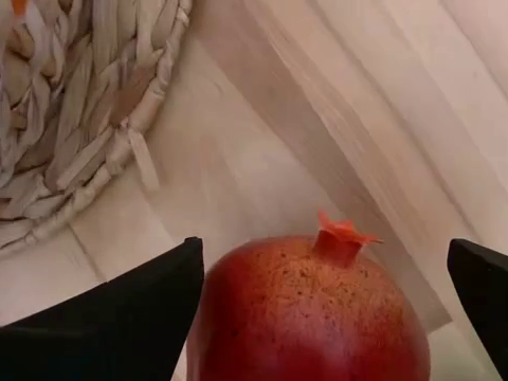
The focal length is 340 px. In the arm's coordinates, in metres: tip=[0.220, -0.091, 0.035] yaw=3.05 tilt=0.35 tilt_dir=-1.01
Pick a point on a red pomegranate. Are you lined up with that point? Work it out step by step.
Red pomegranate: at (312, 311)
Going straight down, the gripper lands at: (331, 250)
Gap right in the image ≈ -0.002 m
Gap up in the image ≈ -0.010 m
Image right, in the arm's axes = (cos(yaw), sin(yaw)) = (cos(3.05), sin(3.05)) = (-0.996, 0.091)
Image up, in the arm's axes = (-sin(yaw), cos(yaw)) = (-0.091, -0.996)
Move = gap right × image right + gap up × image up = -0.002 × (-0.996, 0.091) + (-0.010) × (-0.091, -0.996) = (0.003, 0.010) m
New position = tip + move = (0.220, -0.091) + (0.003, 0.010) = (0.223, -0.081) m
Distance to move = √(0.003² + 0.010²) = 0.010 m
Lined up (within 0.02 m)? 0.010 < 0.02, so yes
